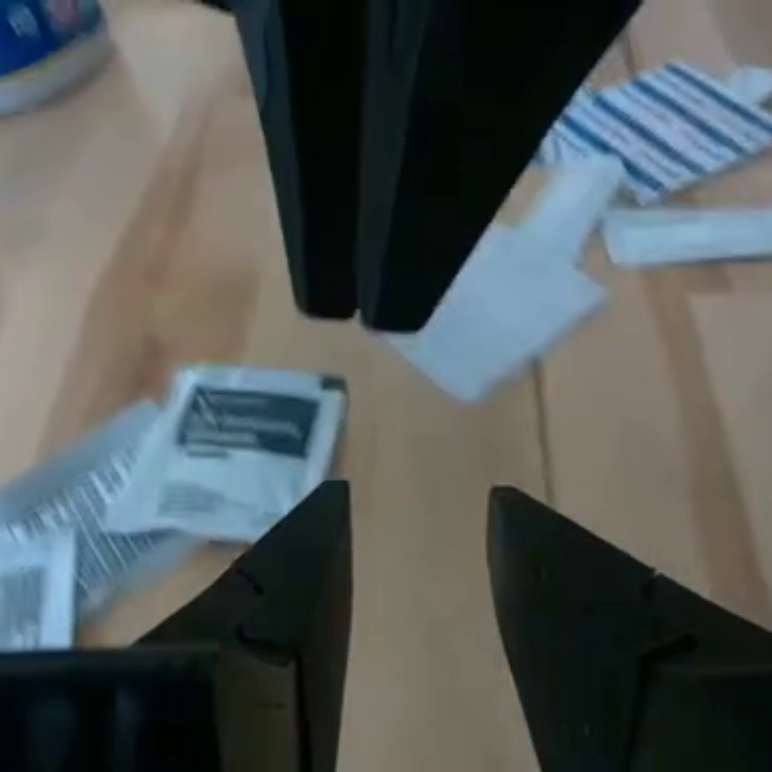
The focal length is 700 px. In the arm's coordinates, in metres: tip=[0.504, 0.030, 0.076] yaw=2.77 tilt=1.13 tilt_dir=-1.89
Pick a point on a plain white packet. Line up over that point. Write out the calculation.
Plain white packet: pixel (239, 449)
Spot straight below the gripper: (440, 658)
Gap right in the picture ≈ -0.048 m
Gap up in the picture ≈ 0.055 m
Picture right, in the arm's axes = (cos(yaw), sin(yaw)) = (cos(2.77), sin(2.77)) = (-0.932, 0.363)
Picture up, in the arm's axes = (-sin(yaw), cos(yaw)) = (-0.363, -0.932)
Move = gap right × picture right + gap up × picture up = -0.048 × (-0.932, 0.363) + 0.055 × (-0.363, -0.932) = (0.025, -0.069) m
Target = tip + move = (0.504, 0.030) + (0.025, -0.069) = (0.529, -0.039) m
Distance to move = √(0.025² + (-0.069)²) = 0.073 m
Lined up already (within 0.02 m)? 0.073 ≥ 0.02, so no
